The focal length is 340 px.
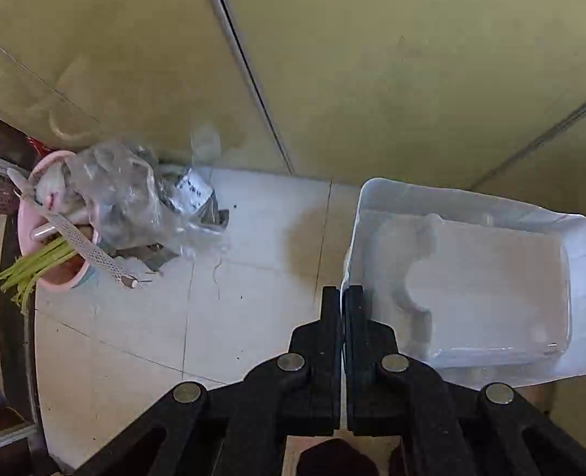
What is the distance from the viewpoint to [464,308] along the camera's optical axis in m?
0.109

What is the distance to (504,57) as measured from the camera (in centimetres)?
19.5

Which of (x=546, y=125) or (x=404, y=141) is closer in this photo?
(x=546, y=125)

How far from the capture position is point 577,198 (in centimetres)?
46.7

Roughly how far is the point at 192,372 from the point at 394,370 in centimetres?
75.8

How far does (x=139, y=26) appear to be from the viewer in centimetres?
23.7

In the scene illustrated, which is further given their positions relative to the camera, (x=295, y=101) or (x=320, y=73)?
(x=295, y=101)

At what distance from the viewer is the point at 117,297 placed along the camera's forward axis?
2.458ft

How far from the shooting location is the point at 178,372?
0.717m

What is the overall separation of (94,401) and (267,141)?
0.821 metres

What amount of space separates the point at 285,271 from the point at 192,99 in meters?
0.431

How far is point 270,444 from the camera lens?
0.056 metres

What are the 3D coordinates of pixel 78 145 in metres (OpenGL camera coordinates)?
(-0.502, 0.195, -0.633)

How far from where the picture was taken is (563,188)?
1.437 ft

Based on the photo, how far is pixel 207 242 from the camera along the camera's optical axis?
0.671m

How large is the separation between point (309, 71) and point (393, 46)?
0.091 m

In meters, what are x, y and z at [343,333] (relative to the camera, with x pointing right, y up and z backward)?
(0.015, -0.029, -0.099)

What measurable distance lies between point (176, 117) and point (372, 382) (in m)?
0.472

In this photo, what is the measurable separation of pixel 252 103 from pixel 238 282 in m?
0.444

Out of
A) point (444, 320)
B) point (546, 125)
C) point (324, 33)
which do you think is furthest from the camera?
point (546, 125)

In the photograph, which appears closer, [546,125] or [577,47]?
[577,47]

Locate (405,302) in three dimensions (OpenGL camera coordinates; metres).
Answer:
(0.039, -0.023, -0.112)

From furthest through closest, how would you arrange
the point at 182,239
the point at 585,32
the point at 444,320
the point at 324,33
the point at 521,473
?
the point at 182,239 → the point at 324,33 → the point at 585,32 → the point at 444,320 → the point at 521,473
